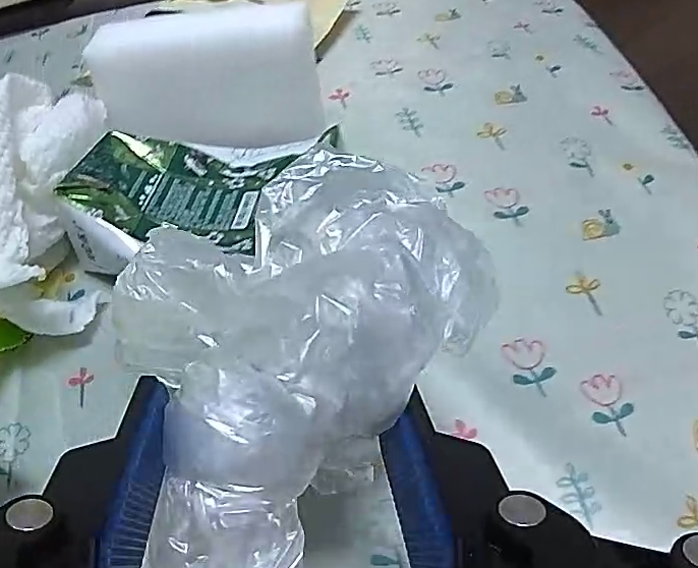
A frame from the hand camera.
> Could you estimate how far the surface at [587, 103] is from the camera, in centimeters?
~30.4 cm
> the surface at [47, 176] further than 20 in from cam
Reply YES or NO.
NO
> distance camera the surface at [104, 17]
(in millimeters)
~428 mm
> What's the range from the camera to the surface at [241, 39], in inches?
~9.5 in
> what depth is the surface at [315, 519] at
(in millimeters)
~183 mm
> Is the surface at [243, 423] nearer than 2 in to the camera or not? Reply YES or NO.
NO
